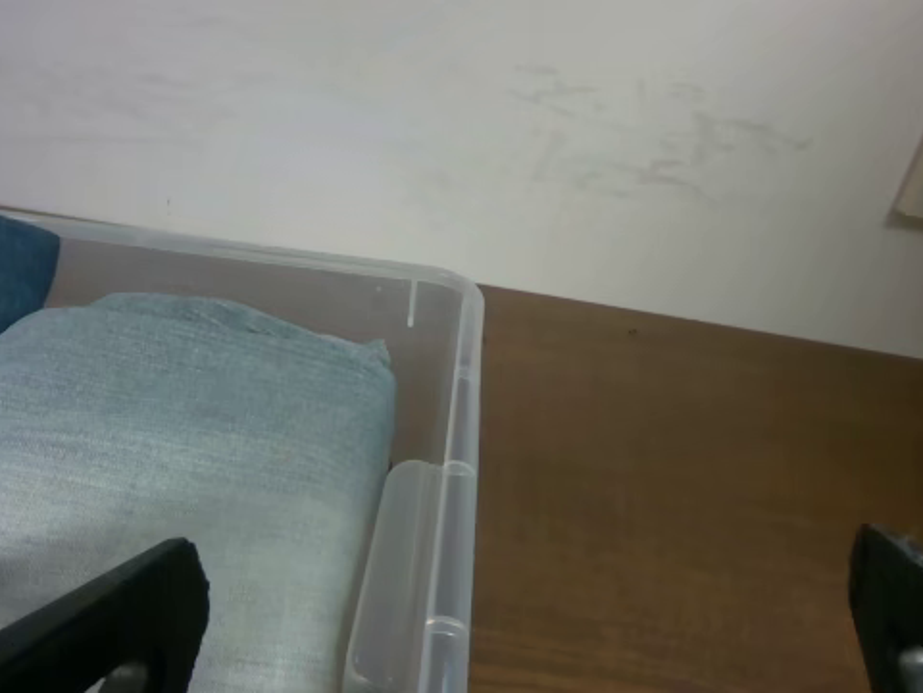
In this image, the pale grey-green garment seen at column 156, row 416 sits on the gripper's left.
In this image, the container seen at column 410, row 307 sits on the gripper's left.
The along-axis distance from the fingertips to the pale grey-green garment works out to 10.3 cm.
The fingertips would draw level with the container after a forward move of 20.5 cm.
